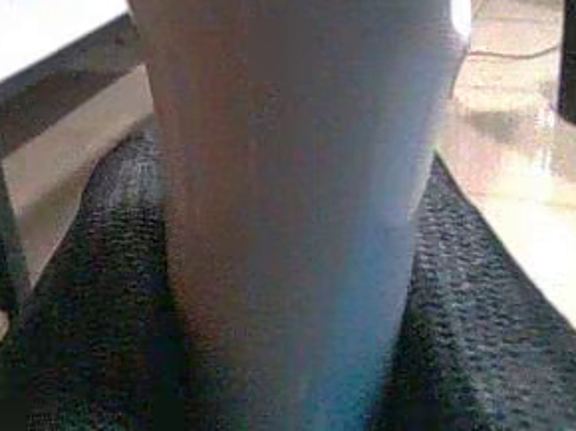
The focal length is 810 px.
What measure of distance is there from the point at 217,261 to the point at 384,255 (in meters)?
0.01

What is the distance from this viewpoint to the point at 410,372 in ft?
0.22

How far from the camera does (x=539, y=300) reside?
92mm

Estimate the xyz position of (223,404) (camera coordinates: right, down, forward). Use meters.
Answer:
(-0.005, 0.015, 0.068)

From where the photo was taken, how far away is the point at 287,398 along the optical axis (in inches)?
2.58

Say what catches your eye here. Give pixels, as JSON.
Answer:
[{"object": "broom handle", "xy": [292, 34]}]

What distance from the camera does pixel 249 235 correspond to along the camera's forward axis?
5.8cm

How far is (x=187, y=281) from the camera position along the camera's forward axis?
6.3 centimetres

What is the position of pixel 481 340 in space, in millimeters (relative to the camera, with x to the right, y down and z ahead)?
(15, 9, 66)

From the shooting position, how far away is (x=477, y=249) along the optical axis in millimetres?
75

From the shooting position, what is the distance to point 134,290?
0.07 m

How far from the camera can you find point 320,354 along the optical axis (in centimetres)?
6.3
